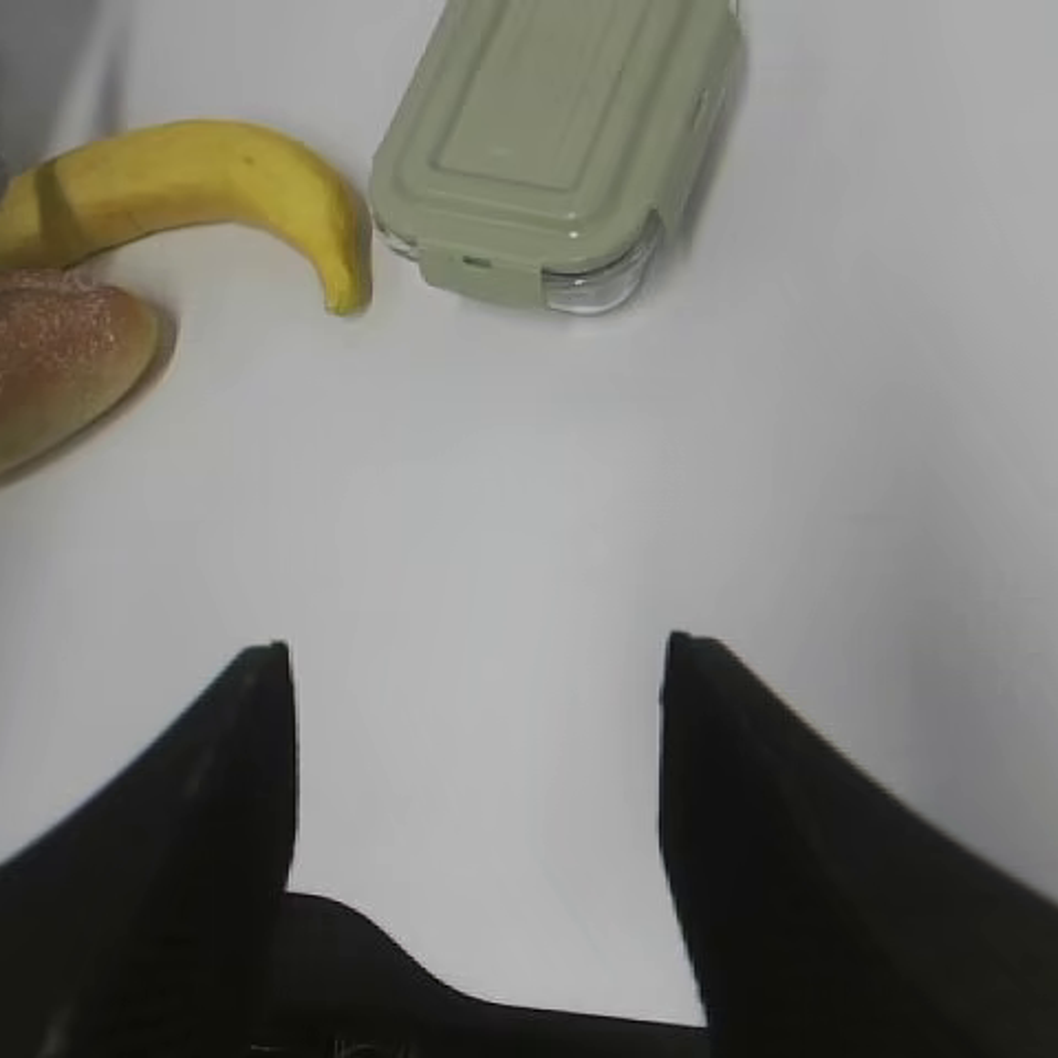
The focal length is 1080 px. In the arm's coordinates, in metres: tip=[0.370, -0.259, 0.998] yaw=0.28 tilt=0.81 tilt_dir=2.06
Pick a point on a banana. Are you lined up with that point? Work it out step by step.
Banana: at (197, 179)
Where the gripper would land, going straight down: (617, 826)
Error right in the image ≈ -0.148 m
Error up in the image ≈ 0.242 m
Image right, in the arm's axes = (cos(yaw), sin(yaw)) = (cos(0.28), sin(0.28)) = (0.961, 0.276)
Image up, in the arm's axes = (-sin(yaw), cos(yaw)) = (-0.276, 0.961)
Move = error right * image right + error up * image up = -0.148 * (0.961, 0.276) + 0.242 * (-0.276, 0.961) = (-0.209, 0.192) m
New position = tip + move = (0.370, -0.259) + (-0.209, 0.192) = (0.161, -0.067) m
Distance to move = sqrt((-0.209)^2 + 0.192^2) = 0.284 m
Lined up (within 0.02 m)? 0.284 >= 0.02, so no
